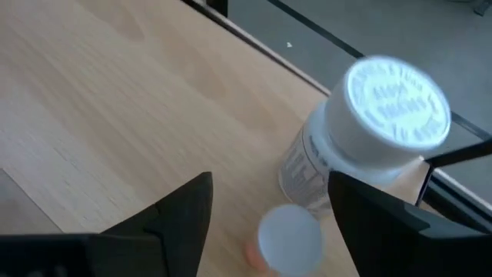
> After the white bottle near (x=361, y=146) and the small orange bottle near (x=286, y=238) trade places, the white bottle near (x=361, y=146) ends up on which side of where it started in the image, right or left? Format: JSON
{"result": "left"}
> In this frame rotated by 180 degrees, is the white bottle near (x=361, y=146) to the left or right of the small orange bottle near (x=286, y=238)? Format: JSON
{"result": "left"}
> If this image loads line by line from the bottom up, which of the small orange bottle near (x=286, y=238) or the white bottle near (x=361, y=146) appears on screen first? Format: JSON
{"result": "the small orange bottle"}
